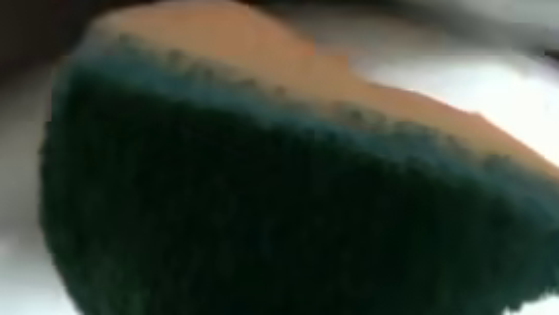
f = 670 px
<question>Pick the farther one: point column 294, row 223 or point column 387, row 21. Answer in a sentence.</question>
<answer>Point column 387, row 21 sits farther back.</answer>
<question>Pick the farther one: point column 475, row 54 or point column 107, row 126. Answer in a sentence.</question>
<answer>Point column 475, row 54 sits farther back.</answer>
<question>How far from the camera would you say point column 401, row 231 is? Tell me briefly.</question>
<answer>Roughly 6.7 cm.</answer>
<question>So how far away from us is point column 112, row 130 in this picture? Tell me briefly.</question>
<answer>6.8 cm, roughly.</answer>
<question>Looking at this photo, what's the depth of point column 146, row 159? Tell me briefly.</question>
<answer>Somewhere near 6.7 cm.</answer>
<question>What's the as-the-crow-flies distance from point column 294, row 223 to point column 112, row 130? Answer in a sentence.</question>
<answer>I get 2.1 cm.</answer>
